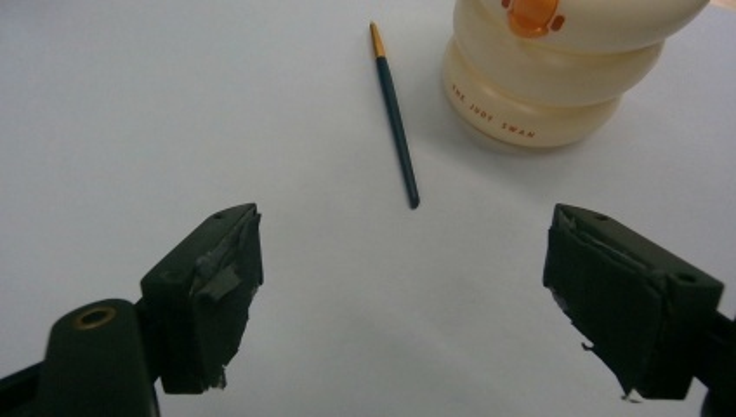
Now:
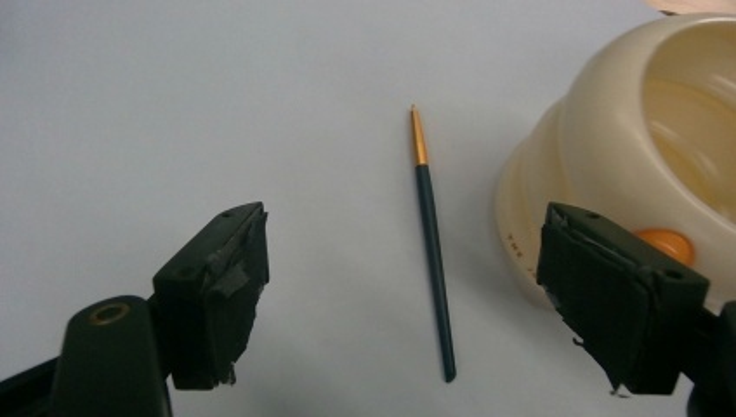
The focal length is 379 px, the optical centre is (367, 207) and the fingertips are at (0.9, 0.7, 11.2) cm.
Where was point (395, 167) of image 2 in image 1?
[359, 66]
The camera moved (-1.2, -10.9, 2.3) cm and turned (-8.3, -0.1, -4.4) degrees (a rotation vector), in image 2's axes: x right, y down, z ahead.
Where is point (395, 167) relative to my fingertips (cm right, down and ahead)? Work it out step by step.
Match in image 1: (359, 66)
Lens distortion: small
Corrected for the turn = (359, 66) rotated by (8.3, 0.1, 4.4) degrees = (373, -1)
Disparity in y = -1 - 167 = -168 px
Pixels from centre = -1 - 207 = -208 px
Depth = (focal length * move down - pixels from centre * move ahead) / disparity = (379 * (-10.9) - (-208) * 2.3) / (-168) = (-4131.1 - (-478.4)) / (-168) = -3652.7 / (-168) = 21.7 cm
Right of the camera = (x - centre x) * depth / focal length = (395 - 367) * 21.7 / 379 = 1.6 cm
Down from the camera = (y - centre y) * depth / focal length = (167 - 207) * 21.7 / 379 = -2.3 cm
From the fingertips = (right, down, depth) - fingertips = (1.6, -2.3, 21.7) - (0.9, 0.7, 11.2) = (0.7, -3.0, 10.5) cm
Between the fingers? no
